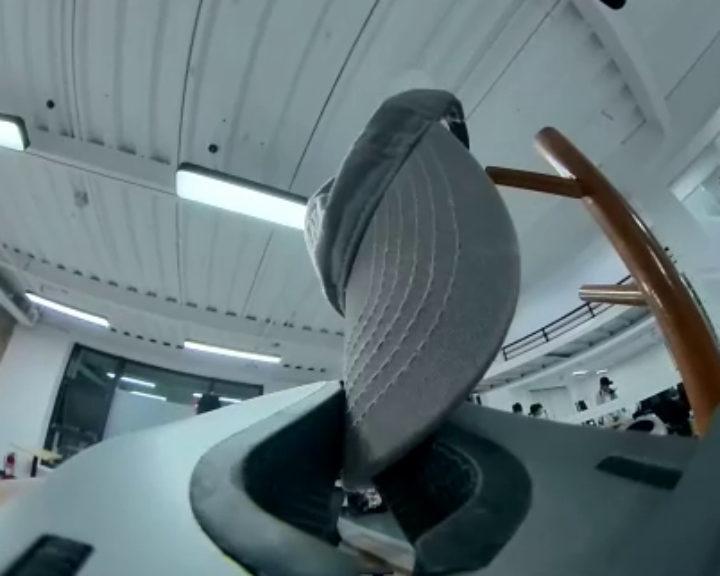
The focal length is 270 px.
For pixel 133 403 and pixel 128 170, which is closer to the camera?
pixel 128 170

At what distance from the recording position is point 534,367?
6.116 ft

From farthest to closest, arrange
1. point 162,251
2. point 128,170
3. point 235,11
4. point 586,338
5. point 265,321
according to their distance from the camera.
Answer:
point 265,321 > point 162,251 > point 586,338 > point 128,170 > point 235,11

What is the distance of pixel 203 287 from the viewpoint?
8.333 ft

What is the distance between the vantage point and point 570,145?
0.720ft

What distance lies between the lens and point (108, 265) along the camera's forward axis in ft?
7.064

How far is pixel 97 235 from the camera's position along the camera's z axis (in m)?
1.787

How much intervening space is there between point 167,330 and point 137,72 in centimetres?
352.1

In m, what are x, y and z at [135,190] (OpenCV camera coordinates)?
(-1.591, -0.655, 1.486)

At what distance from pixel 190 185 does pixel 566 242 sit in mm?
3105

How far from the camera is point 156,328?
3415 millimetres

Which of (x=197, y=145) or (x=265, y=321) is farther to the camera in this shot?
(x=265, y=321)

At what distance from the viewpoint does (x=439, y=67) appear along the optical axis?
105.6 centimetres

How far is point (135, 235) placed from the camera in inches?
72.58

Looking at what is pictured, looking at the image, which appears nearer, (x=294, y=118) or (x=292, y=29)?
(x=292, y=29)

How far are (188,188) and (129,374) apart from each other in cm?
438.5

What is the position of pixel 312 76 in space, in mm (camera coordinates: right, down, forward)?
(-222, -1022, 1064)

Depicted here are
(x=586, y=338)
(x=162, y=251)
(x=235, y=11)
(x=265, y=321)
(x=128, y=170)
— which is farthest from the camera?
(x=265, y=321)

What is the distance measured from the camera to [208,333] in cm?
349.6

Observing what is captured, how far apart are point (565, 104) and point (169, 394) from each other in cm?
594.9

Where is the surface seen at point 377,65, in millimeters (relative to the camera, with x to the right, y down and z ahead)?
(95, -1060, 1044)

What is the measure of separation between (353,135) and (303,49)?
0.525m

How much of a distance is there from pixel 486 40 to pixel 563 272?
2762 mm
